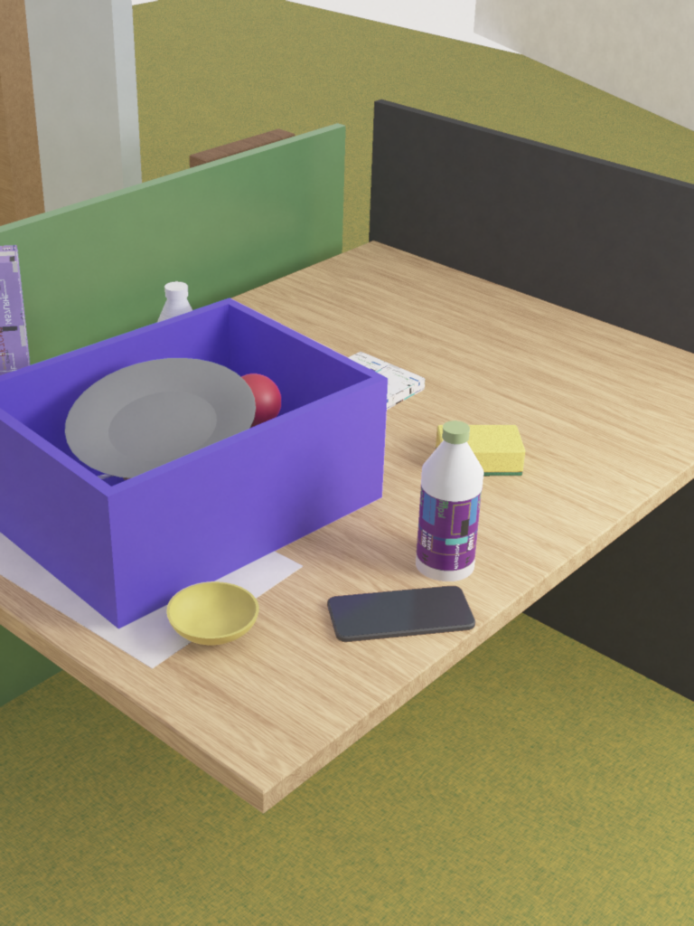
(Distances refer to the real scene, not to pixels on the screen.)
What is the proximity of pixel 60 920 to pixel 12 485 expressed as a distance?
2.395 feet

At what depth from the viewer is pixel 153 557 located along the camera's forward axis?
4.562 ft

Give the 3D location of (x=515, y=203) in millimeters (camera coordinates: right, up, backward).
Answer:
(278, 428, -2134)

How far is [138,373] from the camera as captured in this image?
5.216 feet

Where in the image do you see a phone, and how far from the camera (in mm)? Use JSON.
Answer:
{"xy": [399, 613], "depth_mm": 1424}

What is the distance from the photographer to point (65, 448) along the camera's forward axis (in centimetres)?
162.0

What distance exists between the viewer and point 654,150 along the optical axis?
16.289 ft

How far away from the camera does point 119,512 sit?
1.329m

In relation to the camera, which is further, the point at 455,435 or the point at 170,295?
the point at 170,295

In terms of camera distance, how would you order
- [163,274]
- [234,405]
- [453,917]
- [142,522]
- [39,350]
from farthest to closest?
[163,274]
[39,350]
[453,917]
[234,405]
[142,522]

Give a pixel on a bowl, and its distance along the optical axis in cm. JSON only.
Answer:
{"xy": [212, 612], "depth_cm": 142.1}

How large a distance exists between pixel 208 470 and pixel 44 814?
0.882 m

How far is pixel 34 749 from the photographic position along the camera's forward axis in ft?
7.010

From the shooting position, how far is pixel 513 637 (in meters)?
2.420

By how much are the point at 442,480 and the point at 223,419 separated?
0.278 meters

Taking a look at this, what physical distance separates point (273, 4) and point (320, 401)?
19.503 feet

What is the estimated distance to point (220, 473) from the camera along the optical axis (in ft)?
4.628

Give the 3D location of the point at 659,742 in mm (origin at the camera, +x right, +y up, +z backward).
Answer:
(528, -473, -2192)

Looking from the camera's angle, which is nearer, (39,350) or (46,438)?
(46,438)
